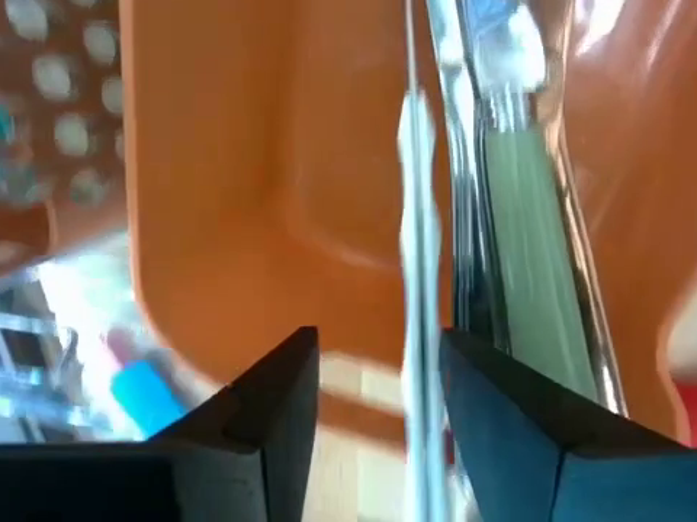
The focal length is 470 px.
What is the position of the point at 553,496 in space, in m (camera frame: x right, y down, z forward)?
(0.027, 0.031, 0.061)

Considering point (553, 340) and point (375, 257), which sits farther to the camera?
point (375, 257)

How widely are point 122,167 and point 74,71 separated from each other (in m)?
0.025

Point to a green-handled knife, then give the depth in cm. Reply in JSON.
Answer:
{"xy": [523, 248], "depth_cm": 10.7}

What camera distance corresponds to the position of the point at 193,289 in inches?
5.37

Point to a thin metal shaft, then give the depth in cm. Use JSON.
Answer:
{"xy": [414, 290], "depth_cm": 12.6}

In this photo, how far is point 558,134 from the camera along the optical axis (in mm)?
113

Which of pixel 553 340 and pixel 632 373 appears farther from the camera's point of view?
pixel 632 373

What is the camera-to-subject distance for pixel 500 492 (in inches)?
3.00

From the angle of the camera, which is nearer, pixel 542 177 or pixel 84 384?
pixel 542 177

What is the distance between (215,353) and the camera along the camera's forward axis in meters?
0.135

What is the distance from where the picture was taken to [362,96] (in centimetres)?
16.4

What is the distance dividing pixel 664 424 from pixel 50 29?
0.174m

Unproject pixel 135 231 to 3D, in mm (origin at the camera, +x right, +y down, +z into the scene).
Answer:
(-53, -7, 115)

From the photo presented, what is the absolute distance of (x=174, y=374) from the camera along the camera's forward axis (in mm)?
248

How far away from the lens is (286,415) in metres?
0.070

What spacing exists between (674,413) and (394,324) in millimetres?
83

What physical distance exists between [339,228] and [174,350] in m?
0.081

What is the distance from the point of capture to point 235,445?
5.6 centimetres
